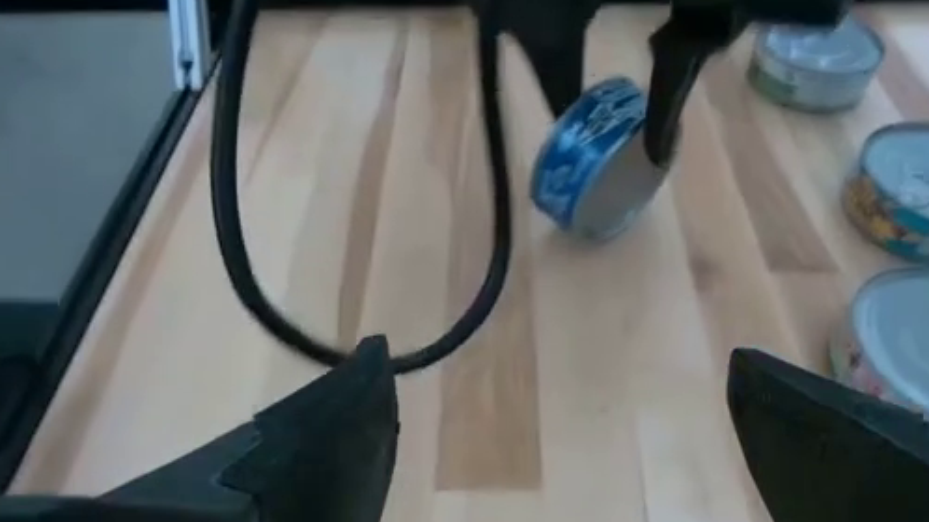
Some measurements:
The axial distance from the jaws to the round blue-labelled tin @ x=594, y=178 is 19.4 centimeters.
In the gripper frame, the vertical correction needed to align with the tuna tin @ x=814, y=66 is 3.9 centimeters up.
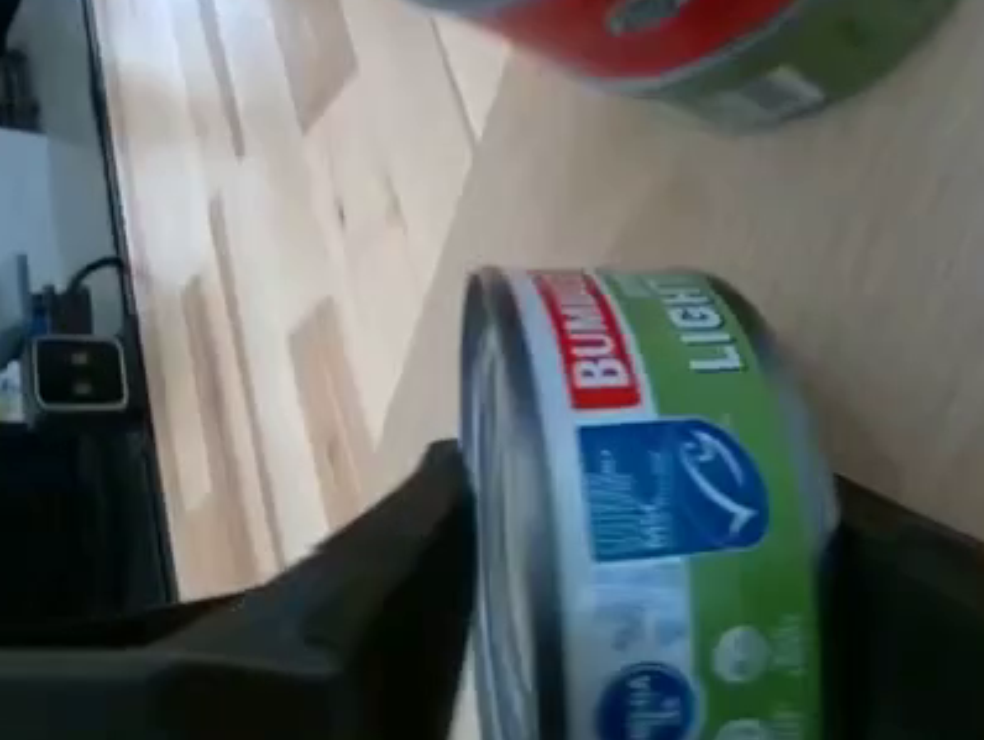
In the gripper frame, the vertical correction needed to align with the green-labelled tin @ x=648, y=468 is 1.6 centimeters up.
